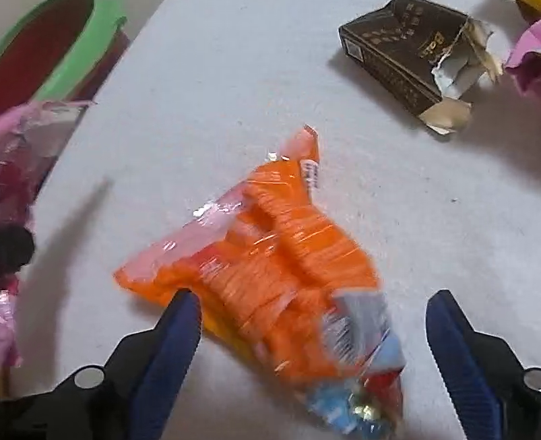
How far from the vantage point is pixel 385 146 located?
191 mm

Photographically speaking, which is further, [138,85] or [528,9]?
[138,85]

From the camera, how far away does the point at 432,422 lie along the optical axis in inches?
5.53

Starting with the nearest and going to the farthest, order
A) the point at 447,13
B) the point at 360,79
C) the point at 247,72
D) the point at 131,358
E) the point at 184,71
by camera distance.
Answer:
the point at 131,358 → the point at 447,13 → the point at 360,79 → the point at 247,72 → the point at 184,71

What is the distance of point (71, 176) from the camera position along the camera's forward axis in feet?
0.933

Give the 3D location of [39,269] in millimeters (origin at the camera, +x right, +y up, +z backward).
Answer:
(-168, -38, -265)

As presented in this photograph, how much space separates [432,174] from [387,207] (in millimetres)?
26

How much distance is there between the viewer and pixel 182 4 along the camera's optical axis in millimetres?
311

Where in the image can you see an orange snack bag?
(272, 279)

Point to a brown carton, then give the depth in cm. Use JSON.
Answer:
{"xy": [414, 57], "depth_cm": 18.0}

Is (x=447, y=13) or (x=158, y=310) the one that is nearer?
(x=447, y=13)

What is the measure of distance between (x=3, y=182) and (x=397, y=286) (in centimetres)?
17.1

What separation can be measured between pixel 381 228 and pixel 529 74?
9.2cm

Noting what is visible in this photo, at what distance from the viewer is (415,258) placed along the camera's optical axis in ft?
0.549

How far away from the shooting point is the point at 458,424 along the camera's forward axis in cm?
13.6

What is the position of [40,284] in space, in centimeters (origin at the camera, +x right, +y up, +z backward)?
(-16.5, -4.7, -26.0)

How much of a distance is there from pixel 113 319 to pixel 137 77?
0.591 ft

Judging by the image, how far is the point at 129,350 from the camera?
3.50 inches

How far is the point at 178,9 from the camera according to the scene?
30.9 centimetres
